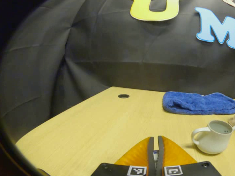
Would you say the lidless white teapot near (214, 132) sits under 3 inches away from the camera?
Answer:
nope
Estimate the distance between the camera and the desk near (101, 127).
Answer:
roughly 11.2 inches
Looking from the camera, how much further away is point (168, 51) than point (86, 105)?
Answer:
roughly 2.8 inches
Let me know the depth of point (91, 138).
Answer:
roughly 9.2 inches
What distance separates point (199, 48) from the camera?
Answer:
roughly 16.9 inches
